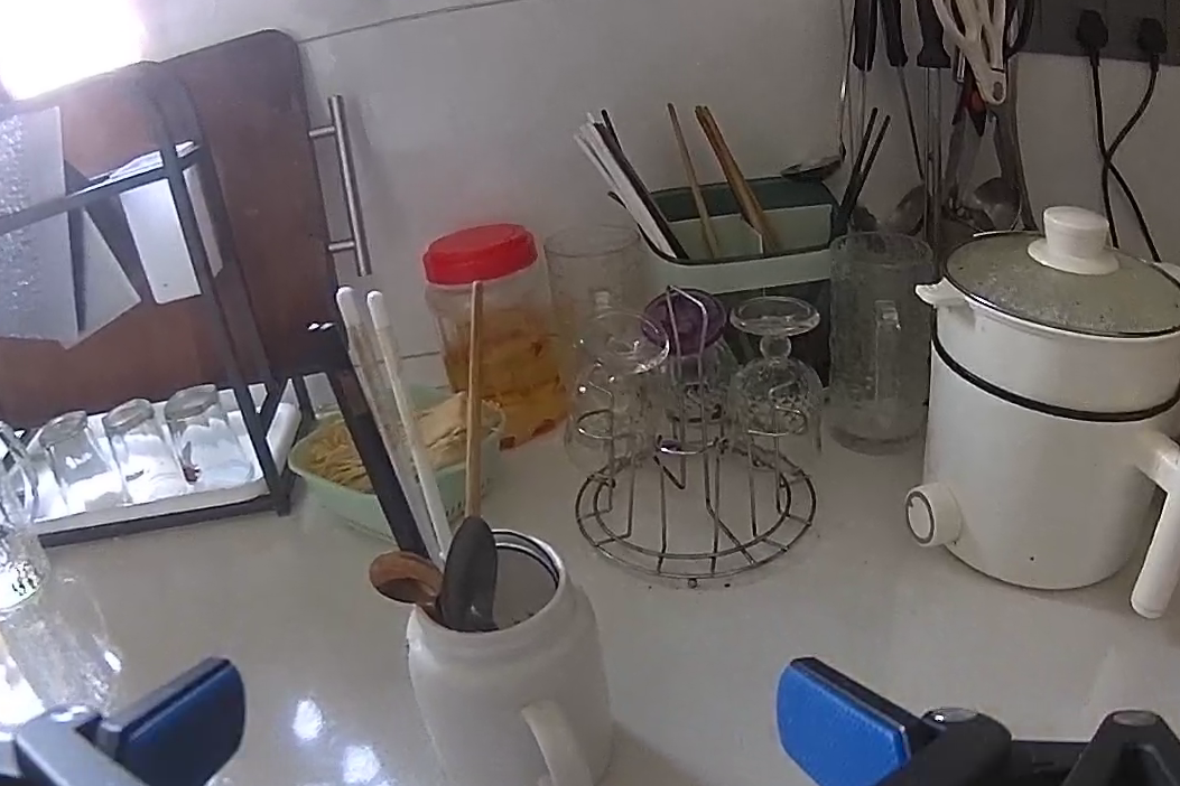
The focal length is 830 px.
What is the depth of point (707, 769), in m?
0.40
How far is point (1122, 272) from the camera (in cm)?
37.4
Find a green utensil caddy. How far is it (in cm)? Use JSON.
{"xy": [735, 223], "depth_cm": 64.0}
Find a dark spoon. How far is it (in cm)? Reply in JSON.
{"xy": [468, 573], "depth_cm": 33.4}
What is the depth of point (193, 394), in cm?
67.9
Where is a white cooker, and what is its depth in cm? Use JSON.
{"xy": [1055, 402], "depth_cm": 37.7}
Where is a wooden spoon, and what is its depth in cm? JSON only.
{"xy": [405, 579], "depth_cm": 33.9}
